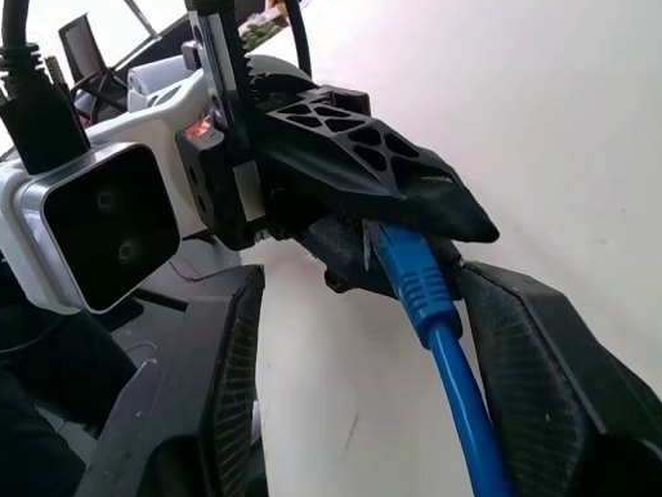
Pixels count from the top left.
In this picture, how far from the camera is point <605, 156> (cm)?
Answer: 24 centimetres
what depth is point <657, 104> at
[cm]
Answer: 24 centimetres
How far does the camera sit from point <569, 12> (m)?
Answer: 0.33 metres
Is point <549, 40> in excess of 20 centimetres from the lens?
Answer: yes
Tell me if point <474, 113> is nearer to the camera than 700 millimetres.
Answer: yes
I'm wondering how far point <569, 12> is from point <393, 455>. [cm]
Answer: 30 centimetres
